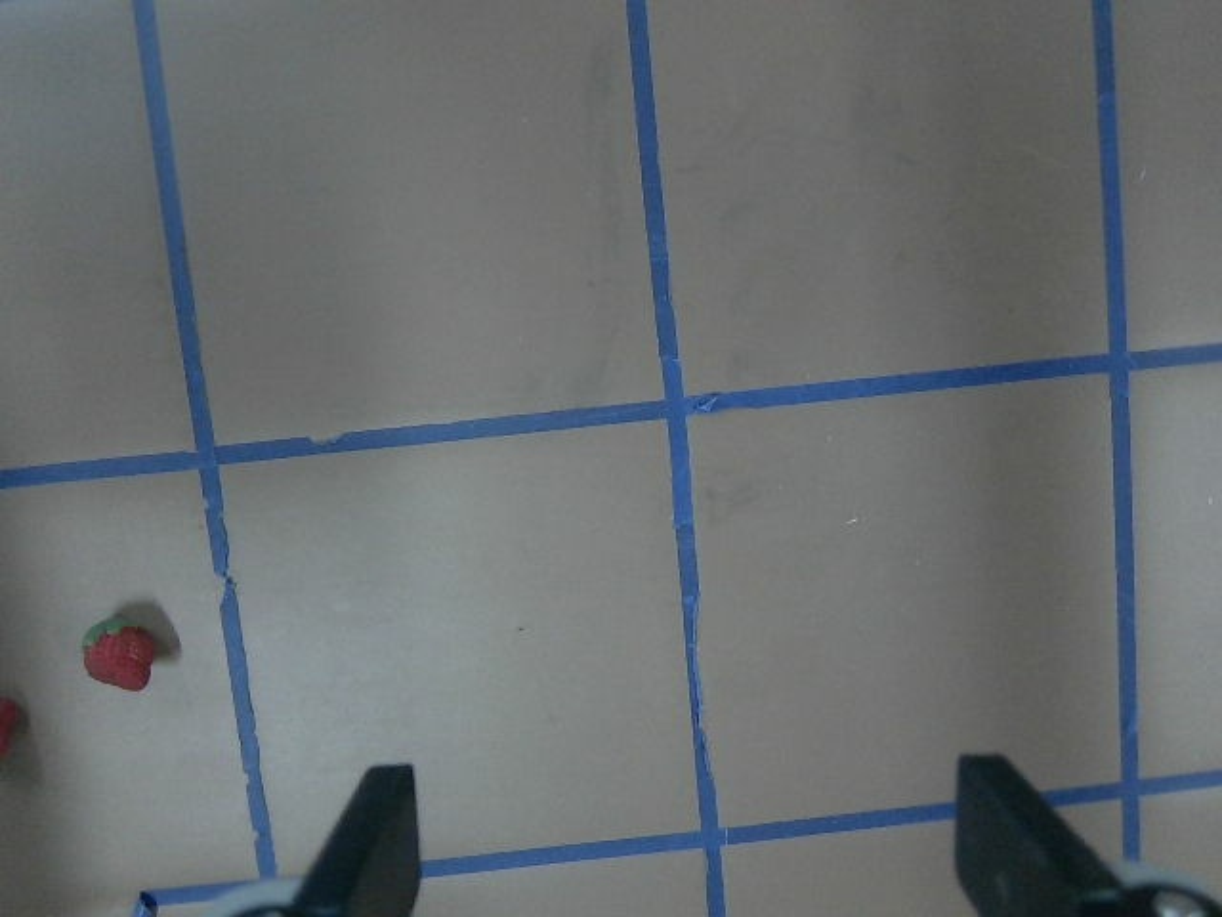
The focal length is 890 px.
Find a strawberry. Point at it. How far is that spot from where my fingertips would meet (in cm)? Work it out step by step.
Where the fingertips would meet: pixel (681, 780), depth ≈ 16.0 cm
Strawberry: pixel (121, 650), depth ≈ 43.7 cm
Forward = object depth - fingertip depth = 43.7 - 16.0 = 27.7 cm
Right of the fingertips ≈ -25.6 cm
Down from the fingertips ≈ 3.6 cm
Distance = √(forward² + right² + down²) = √(27.7² + (-25.6)² + 3.6²) = 37.9 cm
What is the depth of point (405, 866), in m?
0.138
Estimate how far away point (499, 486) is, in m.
0.462
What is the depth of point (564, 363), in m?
0.456
